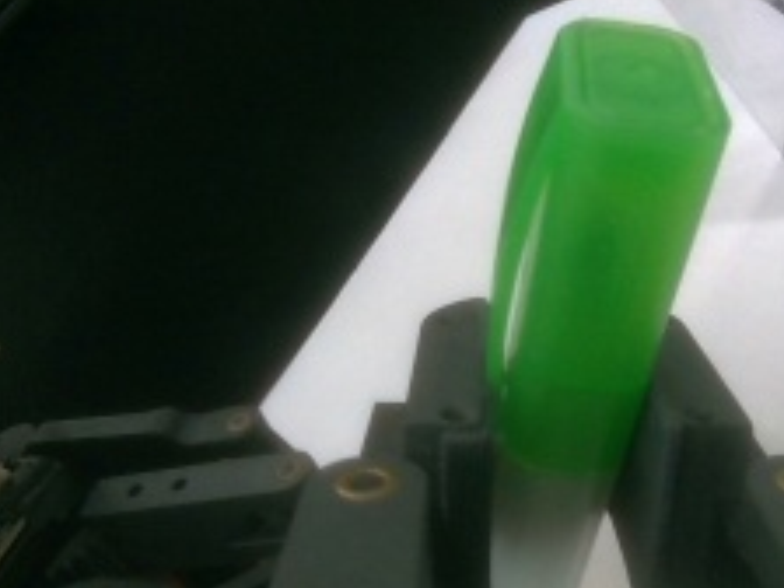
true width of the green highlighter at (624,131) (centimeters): 1.9
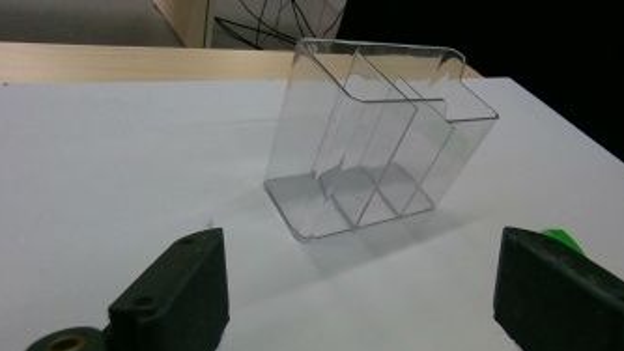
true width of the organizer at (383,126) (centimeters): 13.2
